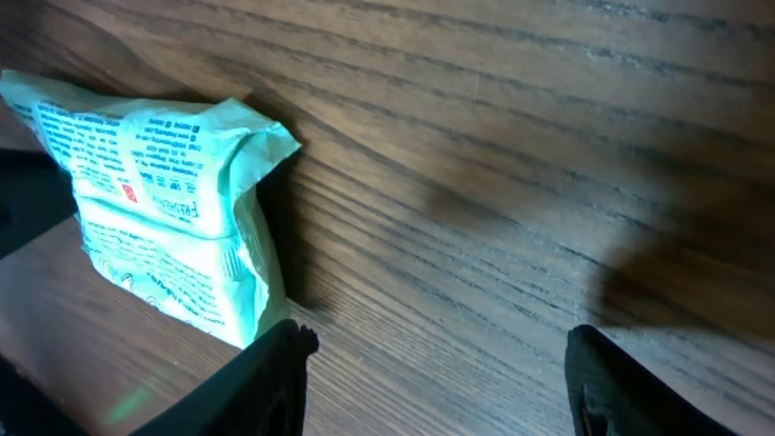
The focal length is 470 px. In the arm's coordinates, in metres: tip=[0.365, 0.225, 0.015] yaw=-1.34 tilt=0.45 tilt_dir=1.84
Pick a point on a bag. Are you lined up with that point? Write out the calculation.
Bag: pixel (168, 162)
Spot straight below the gripper: (486, 286)
Offset right in the picture ≈ -0.076 m
Offset up in the picture ≈ 0.027 m
Picture right, in the arm's axes = (cos(yaw), sin(yaw)) = (cos(-1.34), sin(-1.34)) = (0.229, -0.973)
Picture up, in the arm's axes = (-sin(yaw), cos(yaw)) = (0.973, 0.229)
Move = offset right * picture right + offset up * picture up = -0.076 * (0.229, -0.973) + 0.027 * (0.973, 0.229) = (0.009, 0.080) m
Target = tip + move = (0.365, 0.225) + (0.009, 0.080) = (0.374, 0.305) m
Distance to move = sqrt(0.009^2 + 0.080^2) = 0.081 m
Lined up (within 0.02 m)? 0.081 >= 0.02, so no
